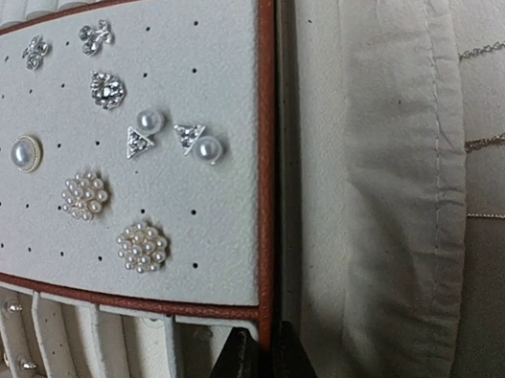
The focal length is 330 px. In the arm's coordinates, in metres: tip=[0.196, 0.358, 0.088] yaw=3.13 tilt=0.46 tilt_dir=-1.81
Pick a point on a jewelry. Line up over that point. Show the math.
Jewelry: at (143, 245)
Where the gripper would land: (262, 335)
Error right in the picture ≈ -0.033 m
Error up in the picture ≈ 0.031 m
Picture right, in the arm's axes = (cos(yaw), sin(yaw)) = (cos(3.13), sin(3.13)) = (-1.000, 0.012)
Picture up, in the arm's axes = (-sin(yaw), cos(yaw)) = (-0.012, -1.000)
Move = error right × picture right + error up × picture up = -0.033 × (-1.000, 0.012) + 0.031 × (-0.012, -1.000) = (0.033, -0.031) m
Target = tip + move = (0.196, 0.358) + (0.033, -0.031) = (0.229, 0.327) m
Distance to move = √(0.033² + (-0.031)²) = 0.045 m
Lined up to begin with (within 0.02 m)? 0.045 ≥ 0.02, so no
